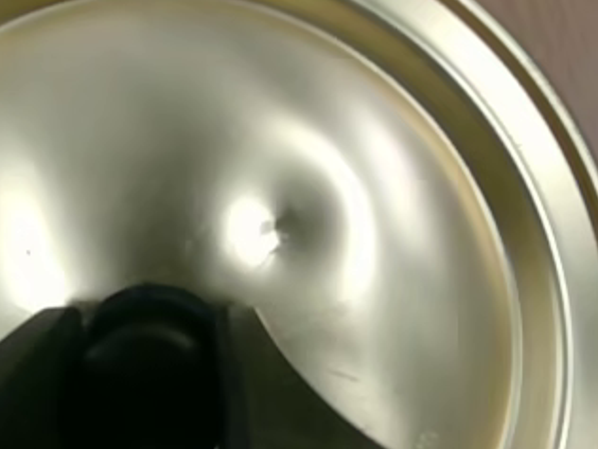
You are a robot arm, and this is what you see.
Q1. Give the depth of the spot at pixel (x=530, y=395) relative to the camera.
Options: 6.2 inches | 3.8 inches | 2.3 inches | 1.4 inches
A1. 6.2 inches

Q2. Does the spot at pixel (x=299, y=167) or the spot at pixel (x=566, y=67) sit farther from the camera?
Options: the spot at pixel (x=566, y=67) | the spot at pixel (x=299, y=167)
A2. the spot at pixel (x=566, y=67)

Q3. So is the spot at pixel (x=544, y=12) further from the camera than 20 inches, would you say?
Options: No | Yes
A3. No

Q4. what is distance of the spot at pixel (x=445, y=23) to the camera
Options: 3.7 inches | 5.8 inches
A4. 5.8 inches

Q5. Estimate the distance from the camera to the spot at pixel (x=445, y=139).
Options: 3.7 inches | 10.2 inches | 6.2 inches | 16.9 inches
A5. 6.2 inches

